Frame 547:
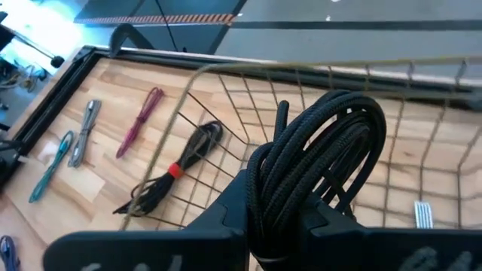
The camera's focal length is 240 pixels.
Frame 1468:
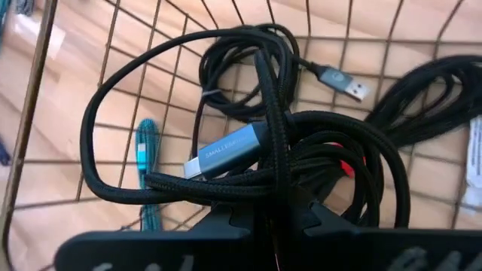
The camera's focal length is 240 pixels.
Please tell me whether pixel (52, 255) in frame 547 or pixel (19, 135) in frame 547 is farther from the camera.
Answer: pixel (19, 135) in frame 547
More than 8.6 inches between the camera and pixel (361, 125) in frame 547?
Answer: No
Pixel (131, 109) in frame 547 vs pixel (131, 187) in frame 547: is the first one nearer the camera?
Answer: No
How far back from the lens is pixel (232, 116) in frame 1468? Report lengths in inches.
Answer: Estimated at 8.4 inches.
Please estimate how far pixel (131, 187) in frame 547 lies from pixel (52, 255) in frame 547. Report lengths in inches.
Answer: ~15.7 inches
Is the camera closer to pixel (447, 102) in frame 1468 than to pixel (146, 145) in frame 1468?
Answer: Yes
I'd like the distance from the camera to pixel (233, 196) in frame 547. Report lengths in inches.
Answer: It's roughly 3.0 inches from the lens.
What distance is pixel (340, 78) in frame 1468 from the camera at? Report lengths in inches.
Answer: About 6.6 inches.
